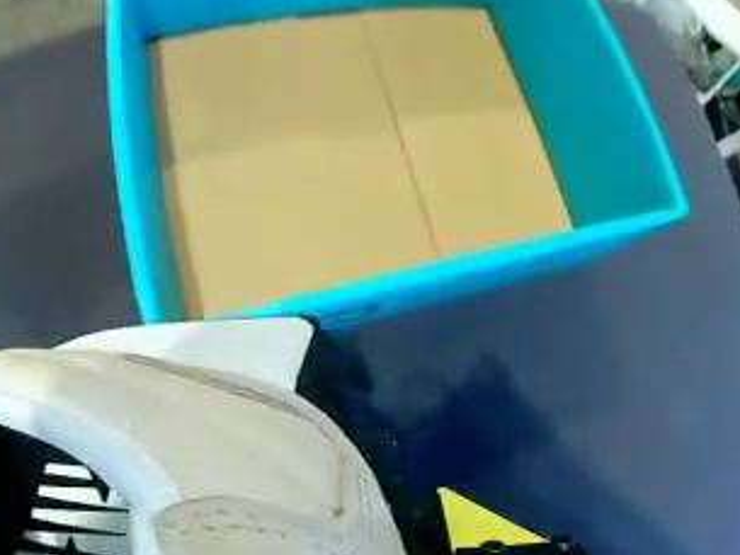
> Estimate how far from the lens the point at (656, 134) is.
about 342 mm
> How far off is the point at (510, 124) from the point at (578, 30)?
about 119 mm
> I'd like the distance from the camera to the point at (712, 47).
about 1836 mm
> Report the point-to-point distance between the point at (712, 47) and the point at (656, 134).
about 2263 mm
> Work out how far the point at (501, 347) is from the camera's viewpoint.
about 422 mm
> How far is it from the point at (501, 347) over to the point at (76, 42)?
about 490 mm
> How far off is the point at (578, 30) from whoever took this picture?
about 385 mm
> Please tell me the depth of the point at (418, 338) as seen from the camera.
about 407 mm
